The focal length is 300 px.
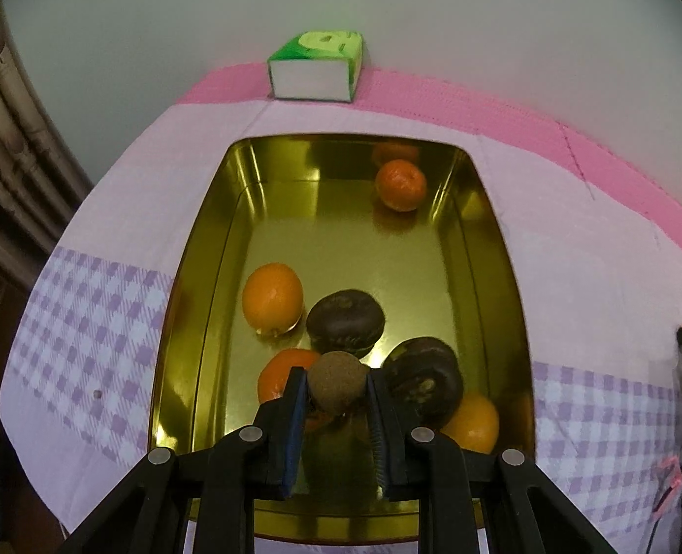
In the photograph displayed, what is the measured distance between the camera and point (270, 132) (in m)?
0.280

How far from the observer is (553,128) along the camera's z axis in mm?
325

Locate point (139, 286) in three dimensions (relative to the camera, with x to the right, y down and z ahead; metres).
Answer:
(-0.149, 0.005, 0.188)

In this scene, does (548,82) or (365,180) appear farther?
(548,82)

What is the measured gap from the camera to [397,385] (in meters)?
0.121

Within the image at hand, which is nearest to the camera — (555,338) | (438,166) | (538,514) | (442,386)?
(538,514)

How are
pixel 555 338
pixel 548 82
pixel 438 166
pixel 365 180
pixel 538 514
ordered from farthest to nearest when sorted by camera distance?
pixel 548 82 > pixel 365 180 > pixel 438 166 > pixel 555 338 > pixel 538 514

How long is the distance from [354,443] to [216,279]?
0.437ft

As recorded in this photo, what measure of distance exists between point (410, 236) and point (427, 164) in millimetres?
59

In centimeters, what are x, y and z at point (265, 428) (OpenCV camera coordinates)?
(-2.2, 4.4, 7.8)

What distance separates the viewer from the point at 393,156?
8.33 inches

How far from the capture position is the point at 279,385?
13.0 cm

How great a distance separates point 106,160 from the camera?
0.641 metres

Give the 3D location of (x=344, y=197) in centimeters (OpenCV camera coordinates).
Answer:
(0.3, -6.2, 22.8)

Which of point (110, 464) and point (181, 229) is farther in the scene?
point (181, 229)

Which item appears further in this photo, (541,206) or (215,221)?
(541,206)

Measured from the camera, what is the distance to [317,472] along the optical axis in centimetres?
13.5

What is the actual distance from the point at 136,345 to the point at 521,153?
409 mm

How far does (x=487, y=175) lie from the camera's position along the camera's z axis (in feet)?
0.836

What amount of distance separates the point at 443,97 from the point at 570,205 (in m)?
0.211

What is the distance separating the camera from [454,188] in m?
0.219

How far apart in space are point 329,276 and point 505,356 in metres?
0.118

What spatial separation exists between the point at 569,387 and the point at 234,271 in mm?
248
